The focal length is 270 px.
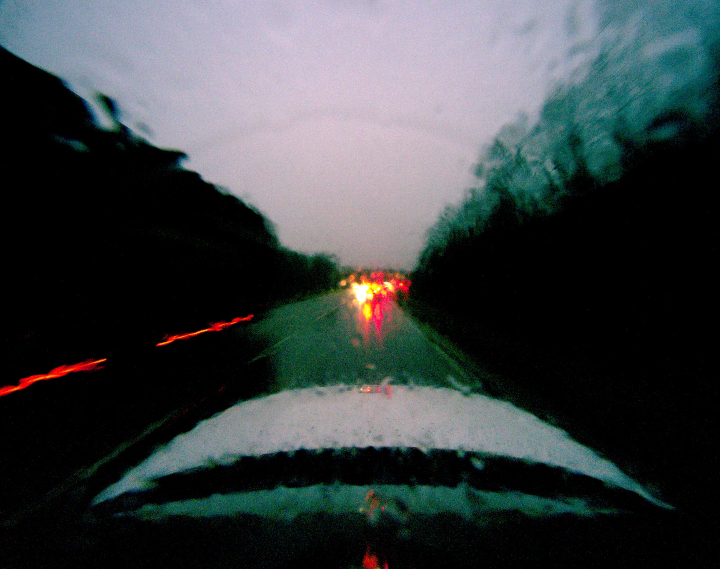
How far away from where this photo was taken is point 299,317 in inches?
483

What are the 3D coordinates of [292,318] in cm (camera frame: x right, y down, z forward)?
(-316, 154, 1170)

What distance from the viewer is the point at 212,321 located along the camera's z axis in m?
5.51

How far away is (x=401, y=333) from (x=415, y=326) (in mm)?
24837

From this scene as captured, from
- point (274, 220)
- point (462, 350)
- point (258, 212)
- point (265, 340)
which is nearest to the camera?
point (462, 350)

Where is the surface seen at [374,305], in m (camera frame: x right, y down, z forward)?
(0.96, 2.14, 26.21)

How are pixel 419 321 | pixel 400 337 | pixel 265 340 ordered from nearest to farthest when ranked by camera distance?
pixel 265 340, pixel 419 321, pixel 400 337

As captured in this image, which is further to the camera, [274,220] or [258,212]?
[274,220]

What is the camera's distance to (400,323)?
3398cm

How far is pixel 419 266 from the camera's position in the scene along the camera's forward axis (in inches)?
1328

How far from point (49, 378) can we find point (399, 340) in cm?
3225

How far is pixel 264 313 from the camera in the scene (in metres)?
8.07

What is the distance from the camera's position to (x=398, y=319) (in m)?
34.0

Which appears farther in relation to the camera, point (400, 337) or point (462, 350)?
point (400, 337)

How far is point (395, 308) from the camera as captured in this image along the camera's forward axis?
3432 cm

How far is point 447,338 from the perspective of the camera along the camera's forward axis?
7680 millimetres

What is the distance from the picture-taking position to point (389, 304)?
3428 centimetres

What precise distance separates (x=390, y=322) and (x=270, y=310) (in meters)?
26.7

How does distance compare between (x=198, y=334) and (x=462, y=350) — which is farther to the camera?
(x=462, y=350)

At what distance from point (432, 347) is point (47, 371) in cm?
631

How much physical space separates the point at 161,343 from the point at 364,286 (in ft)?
221

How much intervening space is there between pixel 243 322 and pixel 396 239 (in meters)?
28.7

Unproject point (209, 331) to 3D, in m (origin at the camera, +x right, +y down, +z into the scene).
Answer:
(-3.14, 0.95, 5.42)
